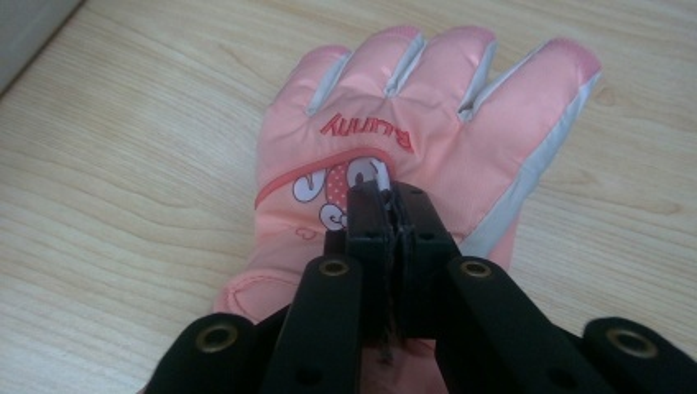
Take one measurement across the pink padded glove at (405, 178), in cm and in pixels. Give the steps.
True size ~ 10.9 cm
Edges: (260, 141), (518, 208)
Apparent size = sqrt((518 - 260)**2 + (208 - 141)**2) = 267 px
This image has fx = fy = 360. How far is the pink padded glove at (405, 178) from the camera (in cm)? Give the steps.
Depth = focal length * true size / apparent size = 360 * 10.9 / 267 = 14.7 cm
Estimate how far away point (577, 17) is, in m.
0.236
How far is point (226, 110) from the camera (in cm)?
19.6
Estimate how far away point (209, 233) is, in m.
0.173
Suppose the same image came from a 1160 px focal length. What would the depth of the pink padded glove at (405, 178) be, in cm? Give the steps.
Depth = focal length * true size / apparent size = 1160 * 10.9 / 267 = 47.4 cm
